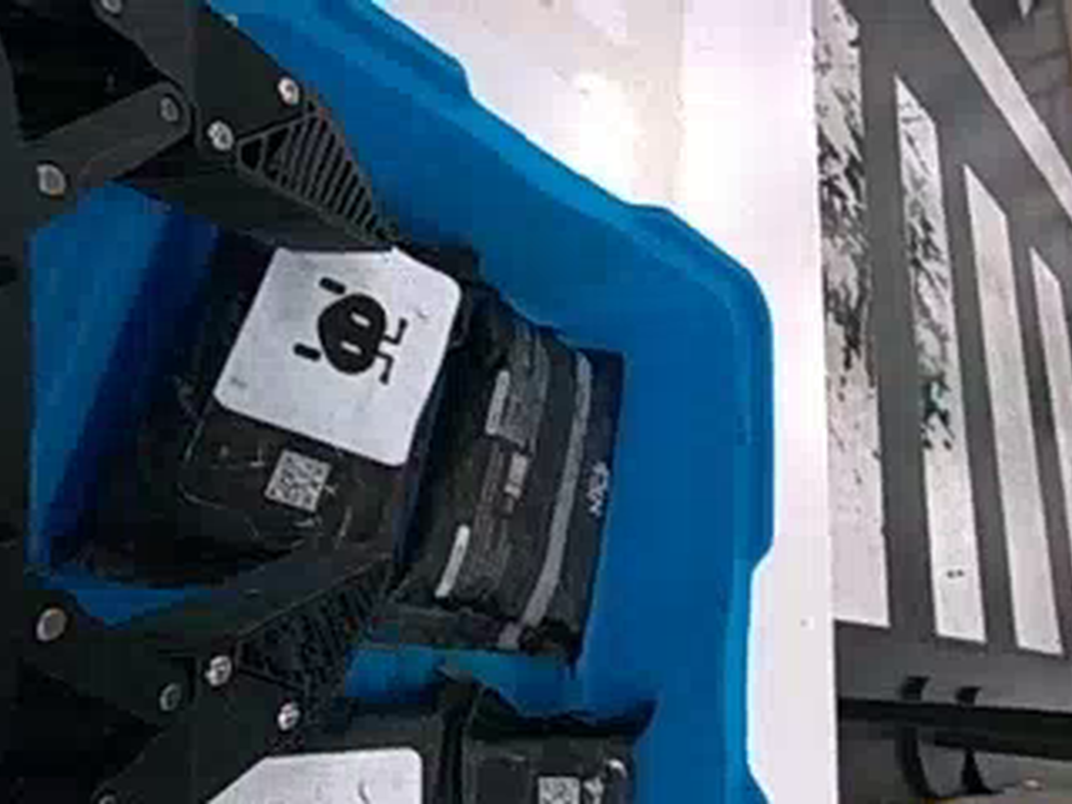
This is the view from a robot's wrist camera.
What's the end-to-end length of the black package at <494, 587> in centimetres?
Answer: close to 12.0 cm
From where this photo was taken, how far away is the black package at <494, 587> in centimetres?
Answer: Estimated at 26.0 cm.
